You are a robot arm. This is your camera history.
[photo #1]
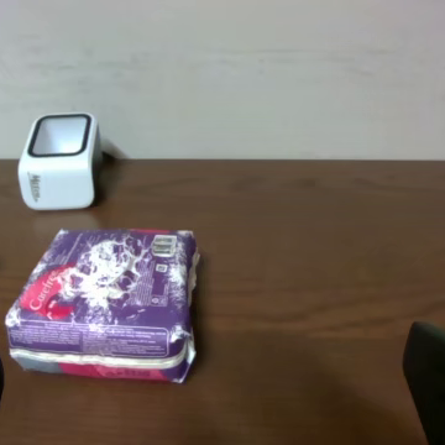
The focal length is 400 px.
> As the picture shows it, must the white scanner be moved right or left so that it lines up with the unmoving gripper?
Right.
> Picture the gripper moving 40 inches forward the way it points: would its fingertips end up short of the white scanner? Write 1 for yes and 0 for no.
0
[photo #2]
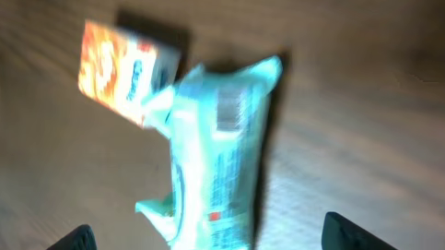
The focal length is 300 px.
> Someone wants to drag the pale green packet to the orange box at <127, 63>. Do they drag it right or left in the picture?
Left.
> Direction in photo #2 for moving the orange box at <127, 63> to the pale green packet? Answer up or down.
Down.
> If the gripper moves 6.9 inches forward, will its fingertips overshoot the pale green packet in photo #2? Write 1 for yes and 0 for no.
1
